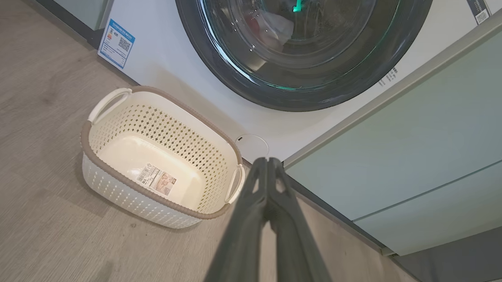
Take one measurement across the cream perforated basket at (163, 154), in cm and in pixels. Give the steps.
Real size ≈ 25.2 cm
Opposite edges: (130, 211), (191, 109)
Size in pixels = √((191 − 130)² + (211 − 109)²) = 119 px
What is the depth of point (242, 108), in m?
0.62
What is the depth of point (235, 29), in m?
0.49
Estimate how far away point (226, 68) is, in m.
0.51
